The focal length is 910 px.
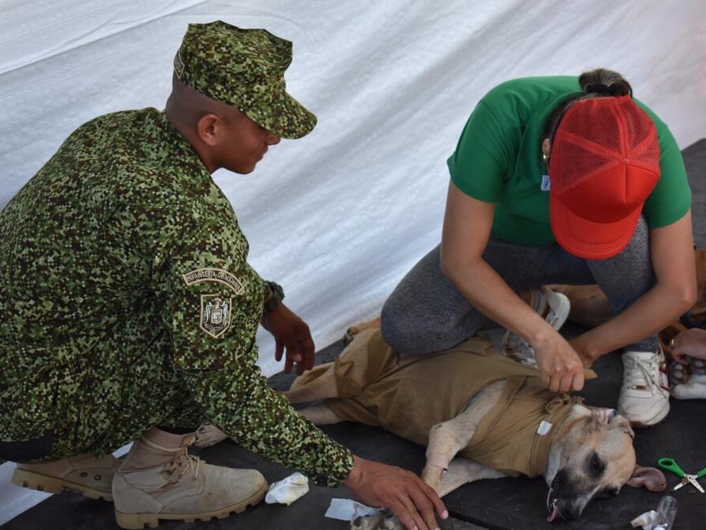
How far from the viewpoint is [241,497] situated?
2.64 metres

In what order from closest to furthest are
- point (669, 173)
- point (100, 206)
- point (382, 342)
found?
point (100, 206), point (669, 173), point (382, 342)

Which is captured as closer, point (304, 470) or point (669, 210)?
point (304, 470)

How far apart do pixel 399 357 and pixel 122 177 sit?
4.05 ft

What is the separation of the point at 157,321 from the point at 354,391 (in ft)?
2.81

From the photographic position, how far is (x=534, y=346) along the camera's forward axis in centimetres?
259

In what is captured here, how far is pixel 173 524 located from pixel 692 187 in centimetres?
305

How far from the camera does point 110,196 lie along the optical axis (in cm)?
202

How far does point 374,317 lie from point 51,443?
5.21 feet

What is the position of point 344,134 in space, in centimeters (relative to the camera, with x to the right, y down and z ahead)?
(-3, -48, 336)

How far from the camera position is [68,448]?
236cm

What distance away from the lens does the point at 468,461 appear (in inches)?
107

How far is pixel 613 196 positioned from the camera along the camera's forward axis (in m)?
2.23

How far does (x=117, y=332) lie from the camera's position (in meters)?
2.29

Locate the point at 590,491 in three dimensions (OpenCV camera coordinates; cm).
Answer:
(65, 62, 249)

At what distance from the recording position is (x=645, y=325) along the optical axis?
8.92ft

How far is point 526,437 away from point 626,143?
0.91m

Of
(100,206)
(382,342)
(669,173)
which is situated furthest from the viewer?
(382,342)

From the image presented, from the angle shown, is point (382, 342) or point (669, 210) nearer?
point (669, 210)

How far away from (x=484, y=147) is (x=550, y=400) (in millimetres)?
775

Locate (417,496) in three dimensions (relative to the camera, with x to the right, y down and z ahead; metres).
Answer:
(0.15, 0.56, 2.20)

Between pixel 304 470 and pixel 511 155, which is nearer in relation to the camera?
pixel 304 470

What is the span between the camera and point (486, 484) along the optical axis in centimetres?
270
